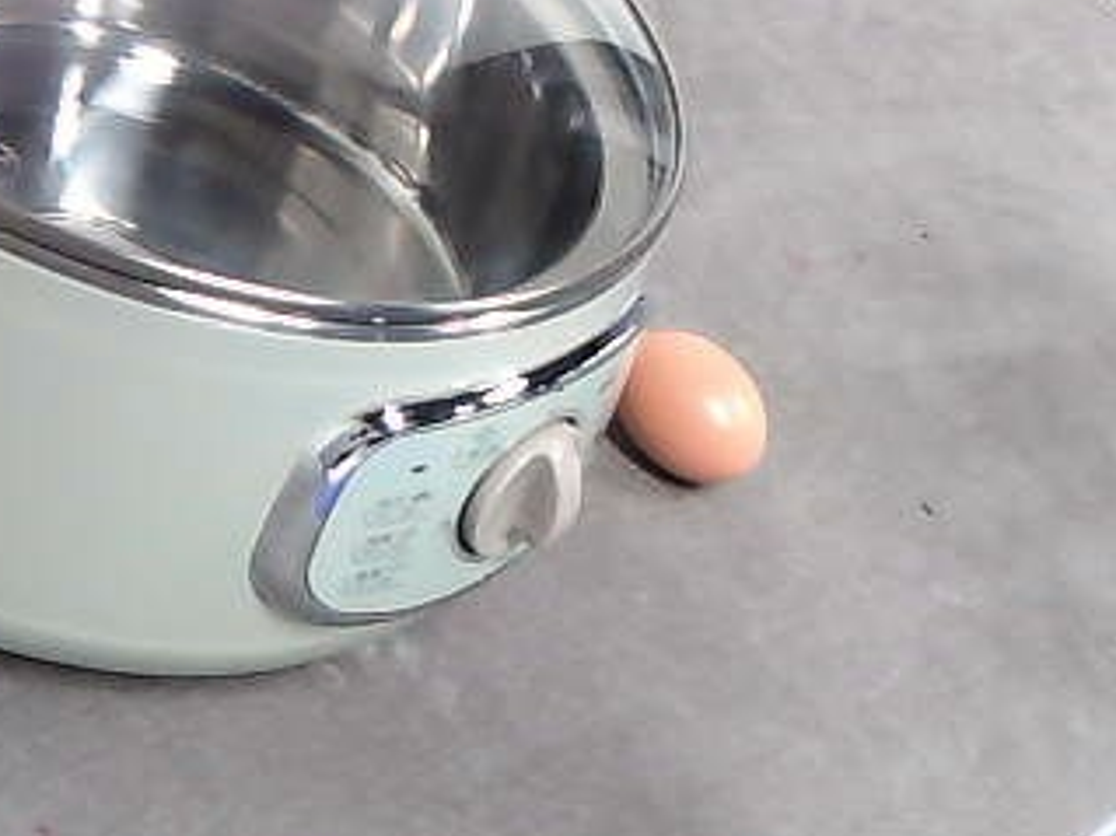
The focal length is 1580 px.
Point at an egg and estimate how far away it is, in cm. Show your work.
Pixel: (690, 411)
Endpoints: (675, 476), (719, 344)
Apparent size = sqrt((719 - 675)^2 + (476 - 344)^2) = 139 px
Actual size: about 4.8 cm
Depth = focal length * actual size / apparent size = 1580 * 4.8 / 139 = 54.6 cm
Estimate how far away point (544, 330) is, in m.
0.345
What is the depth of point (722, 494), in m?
0.548
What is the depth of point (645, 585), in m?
0.503
